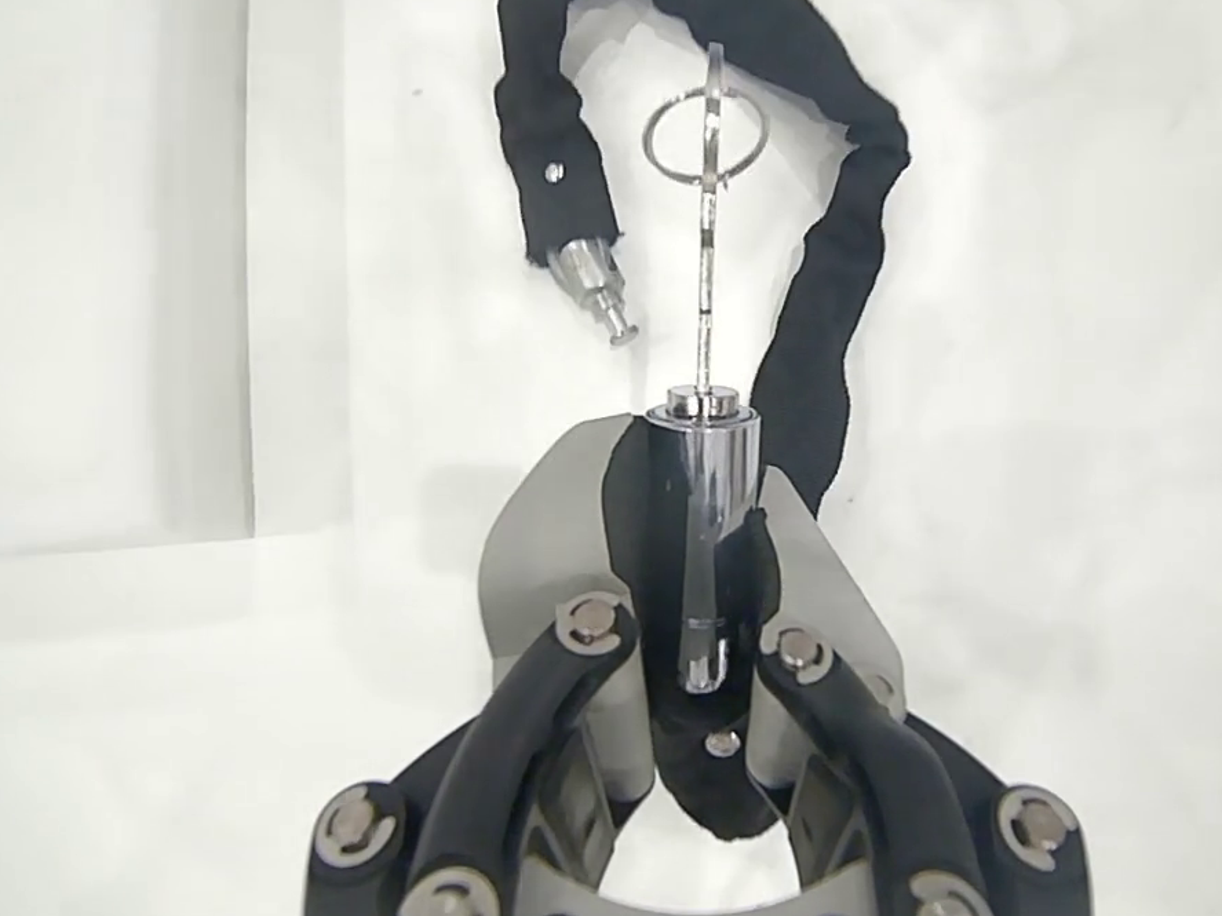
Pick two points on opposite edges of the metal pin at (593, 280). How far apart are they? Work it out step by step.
Real size ≈ 3.7 cm
Opposite edges: (569, 244), (632, 338)
Apparent size = sqrt((632 - 569)^2 + (338 - 244)^2) = 113 px
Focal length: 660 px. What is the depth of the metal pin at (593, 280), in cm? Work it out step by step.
Depth = focal length * real size / apparent size = 660 * 3.7 / 113 = 21.6 cm
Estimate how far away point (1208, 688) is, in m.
0.25
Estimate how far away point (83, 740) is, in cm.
20.3
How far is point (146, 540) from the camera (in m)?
0.18
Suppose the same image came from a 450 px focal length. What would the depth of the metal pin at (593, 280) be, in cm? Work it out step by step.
Depth = focal length * real size / apparent size = 450 * 3.7 / 113 = 14.7 cm
